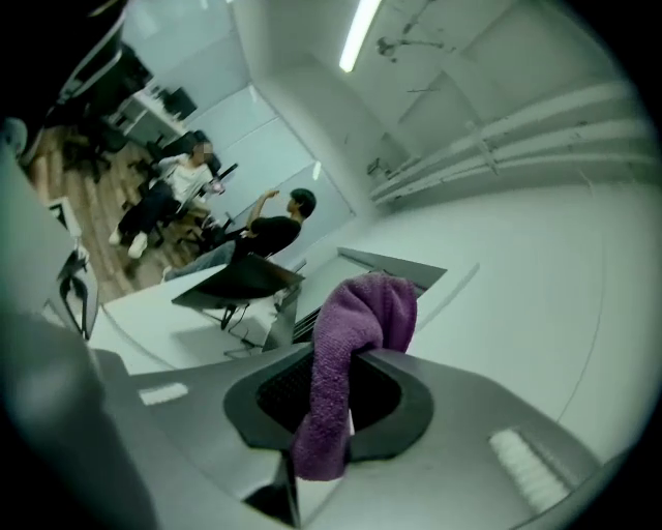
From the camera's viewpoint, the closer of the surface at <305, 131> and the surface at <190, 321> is the surface at <190, 321>.
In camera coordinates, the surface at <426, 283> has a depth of 0.8 metres.
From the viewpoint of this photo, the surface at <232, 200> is 2.3 metres away.
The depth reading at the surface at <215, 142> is 2.1 metres.
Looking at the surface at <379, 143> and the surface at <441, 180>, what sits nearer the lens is the surface at <441, 180>.
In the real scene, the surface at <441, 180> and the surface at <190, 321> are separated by 2.2 metres, point to point.
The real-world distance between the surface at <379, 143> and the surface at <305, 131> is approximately 1.4 metres.
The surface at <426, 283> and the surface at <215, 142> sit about 3.8 metres from each other.
